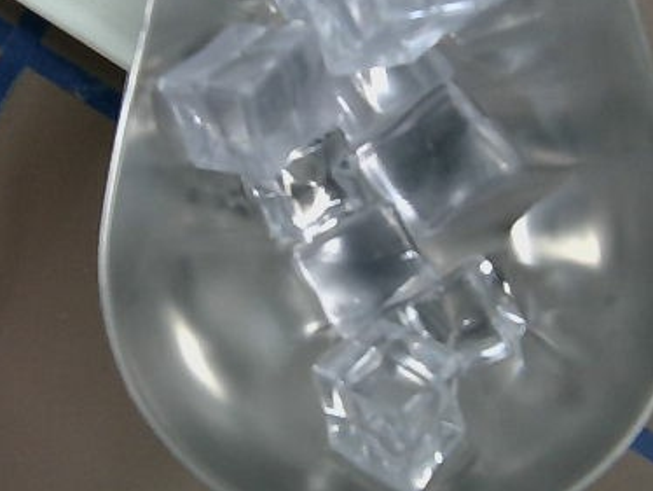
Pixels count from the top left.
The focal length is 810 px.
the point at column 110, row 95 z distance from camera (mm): 292
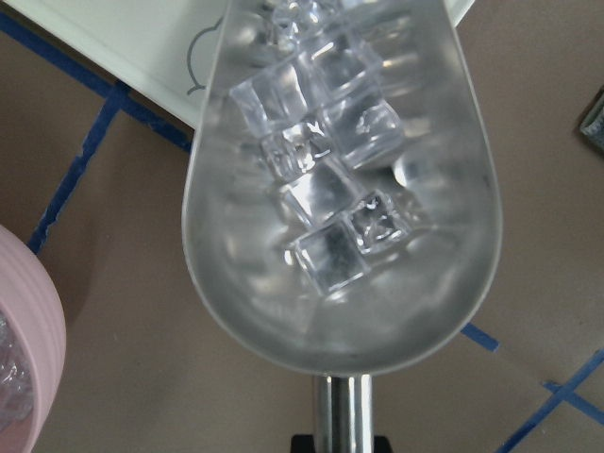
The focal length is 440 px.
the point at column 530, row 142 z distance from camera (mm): 288
